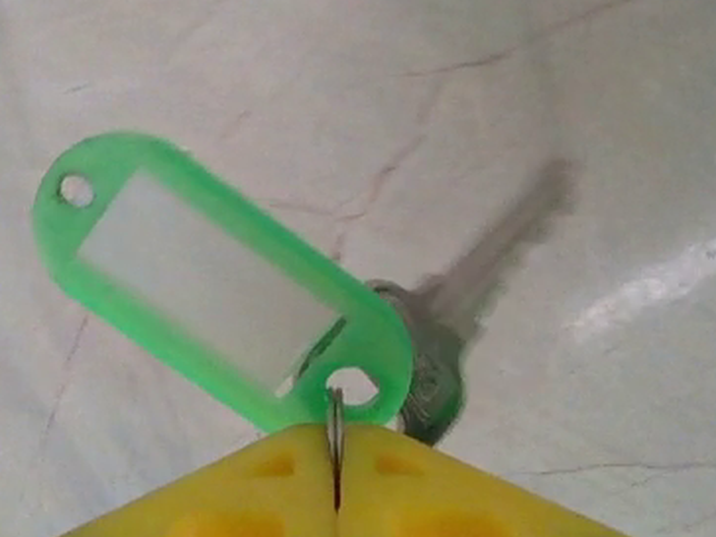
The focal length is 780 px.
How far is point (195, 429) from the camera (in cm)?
19.6
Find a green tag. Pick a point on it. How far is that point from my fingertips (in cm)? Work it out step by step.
Where the fingertips would meet: pixel (335, 467), depth ~ 9.3 cm
Green tag: pixel (146, 237), depth ~ 9.3 cm
Ahead = object depth - fingertip depth = 9.3 - 9.3 = 0.0 cm
Right of the fingertips ~ -2.3 cm
Down from the fingertips ~ -2.8 cm
Straight-line distance = sqrt(ahead**2 + right**2 + down**2) = sqrt(0.0**2 + (-2.3)**2 + (-2.8)**2) = 3.6 cm
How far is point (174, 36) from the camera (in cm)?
13.4
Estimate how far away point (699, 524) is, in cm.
14.0
